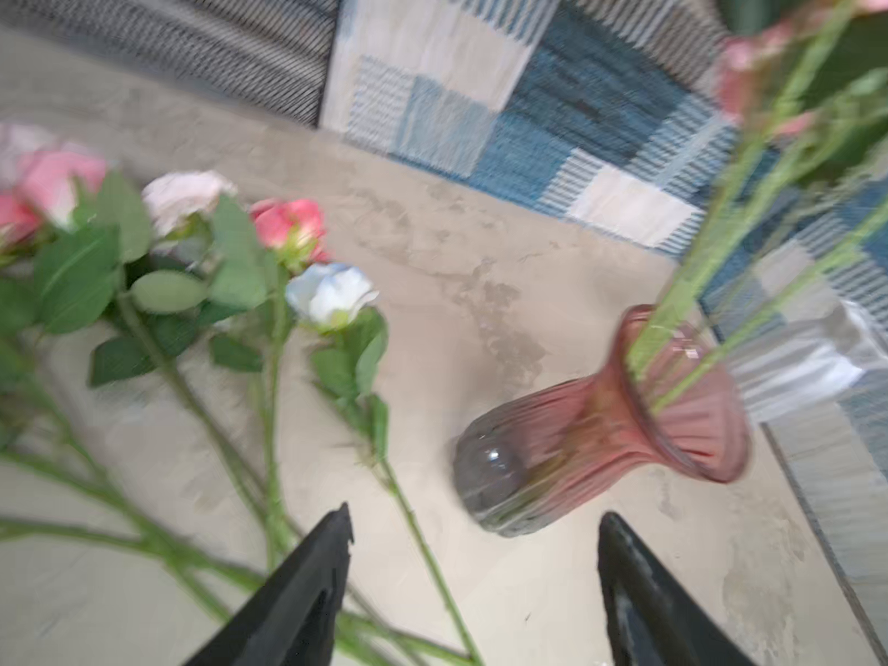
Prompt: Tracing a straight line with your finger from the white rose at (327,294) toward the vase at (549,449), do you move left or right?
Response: right

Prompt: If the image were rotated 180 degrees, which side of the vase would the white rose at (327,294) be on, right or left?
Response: right

